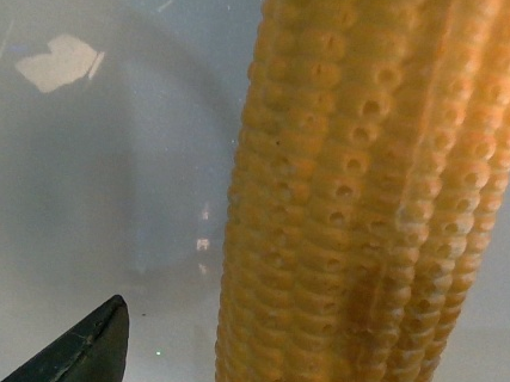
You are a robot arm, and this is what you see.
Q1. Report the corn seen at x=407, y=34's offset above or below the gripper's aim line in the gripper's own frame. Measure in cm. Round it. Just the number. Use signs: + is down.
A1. -6

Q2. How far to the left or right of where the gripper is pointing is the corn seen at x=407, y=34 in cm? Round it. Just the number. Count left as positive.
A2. -1

